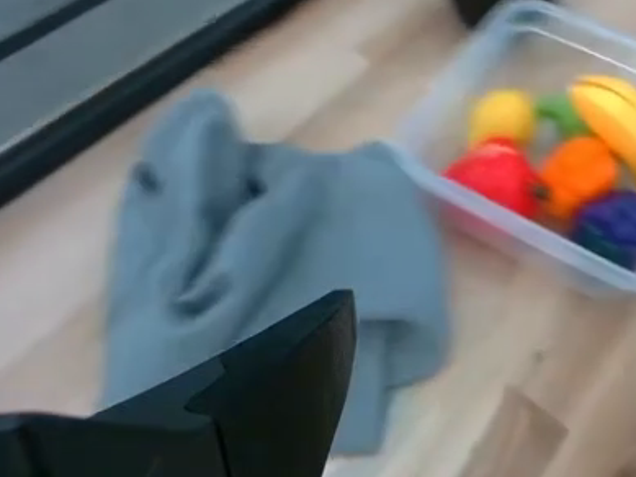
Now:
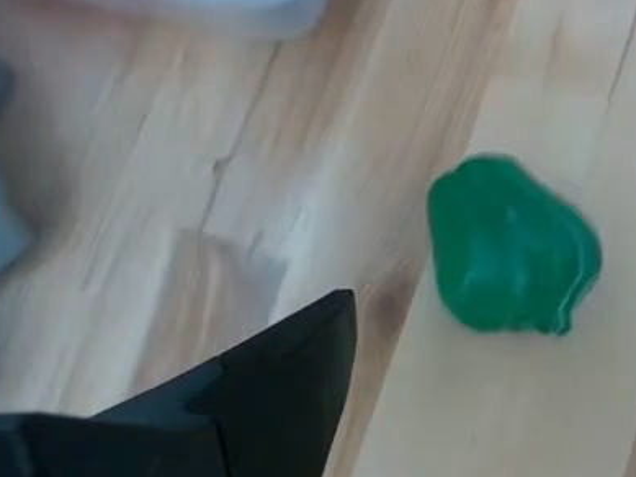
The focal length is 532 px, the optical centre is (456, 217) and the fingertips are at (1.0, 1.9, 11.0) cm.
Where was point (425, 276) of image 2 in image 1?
out of view
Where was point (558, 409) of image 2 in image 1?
out of view
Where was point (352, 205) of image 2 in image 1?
[613, 406]
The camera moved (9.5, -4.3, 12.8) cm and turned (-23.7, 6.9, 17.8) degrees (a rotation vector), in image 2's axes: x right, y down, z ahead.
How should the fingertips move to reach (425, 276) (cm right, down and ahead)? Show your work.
In image 1: out of view, so can't triangulate
Estimated depth: about 18.3 cm
Right of the camera = (x - centre x) * depth / focal length = (425 - 456) * 18.3 / 532 = -1.1 cm
Down from the camera = (y - centre y) * depth / focal length = (276 - 217) * 18.3 / 532 = 2.0 cm
From the fingertips = (right, down, depth) - fingertips = (-1.1, 2.0, 18.3) - (1.0, 1.9, 11.0) = (-2.1, 0.1, 7.3) cm
Between the fingers? no
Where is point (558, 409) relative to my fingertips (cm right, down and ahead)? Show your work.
In image 1: out of view, so can't triangulate
Estimated depth: about 18.0 cm
Right of the camera = (x - centre x) * depth / focal length = (558 - 456) * 18.0 / 532 = 3.5 cm
Down from the camera = (y - centre y) * depth / focal length = (409 - 217) * 18.0 / 532 = 6.5 cm
From the fingertips = (right, down, depth) - fingertips = (3.5, 6.5, 18.0) - (1.0, 1.9, 11.0) = (2.5, 4.6, 7.0) cm
Between the fingers? no
